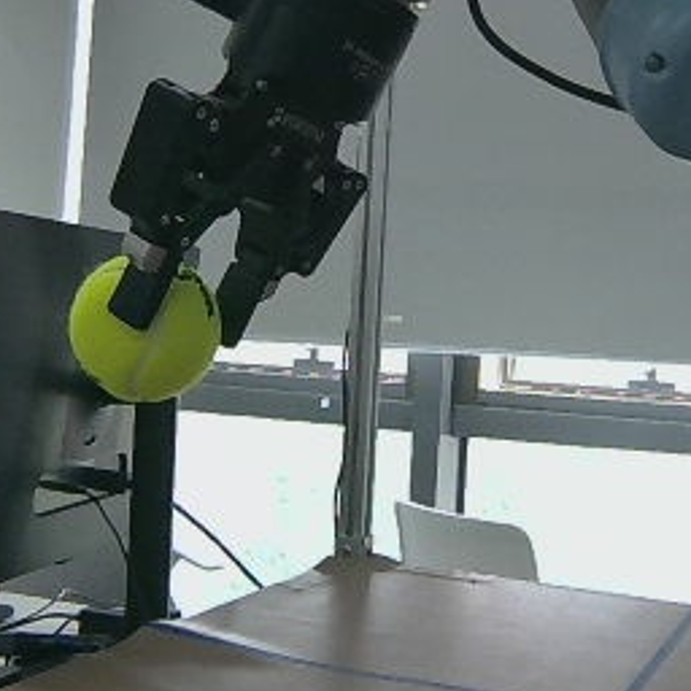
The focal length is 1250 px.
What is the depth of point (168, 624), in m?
1.06
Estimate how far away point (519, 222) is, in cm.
261.9
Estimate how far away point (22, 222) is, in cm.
105.3
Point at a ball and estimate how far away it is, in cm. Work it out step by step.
Location: (155, 363)
Edges: (68, 329), (219, 329)
Apparent size = 219 − 68 = 151 px
Actual size ≈ 6.6 cm
Depth = focal length × actual size / apparent size = 1250 × 6.6 / 151 = 54.6 cm
